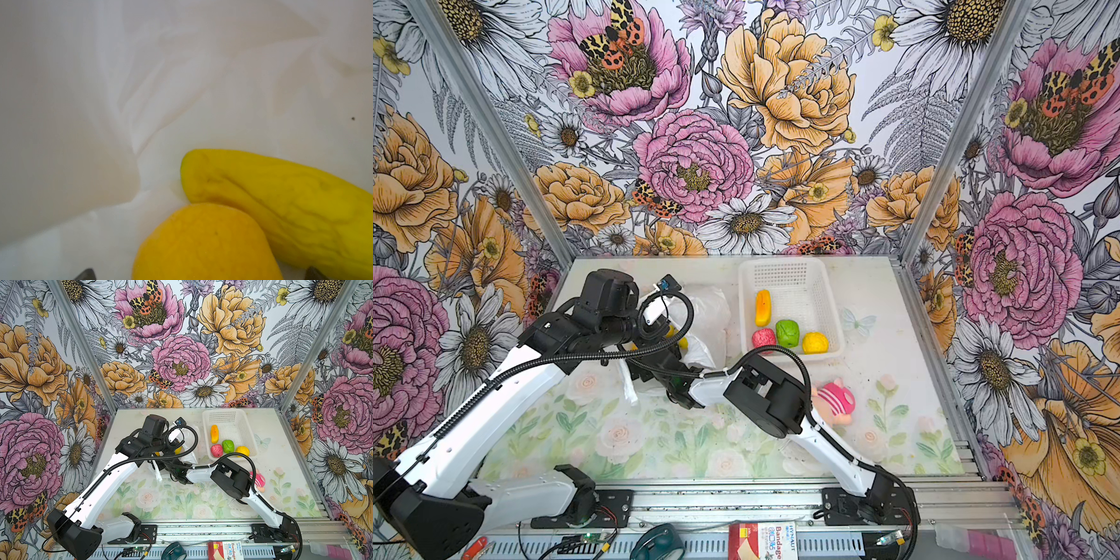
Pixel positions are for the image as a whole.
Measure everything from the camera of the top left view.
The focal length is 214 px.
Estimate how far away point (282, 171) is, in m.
0.116
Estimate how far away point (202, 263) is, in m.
0.087
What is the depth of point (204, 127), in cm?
21.8
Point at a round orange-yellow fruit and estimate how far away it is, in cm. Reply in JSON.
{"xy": [209, 270], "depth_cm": 8.6}
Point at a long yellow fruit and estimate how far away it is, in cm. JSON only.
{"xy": [303, 220], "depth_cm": 10.4}
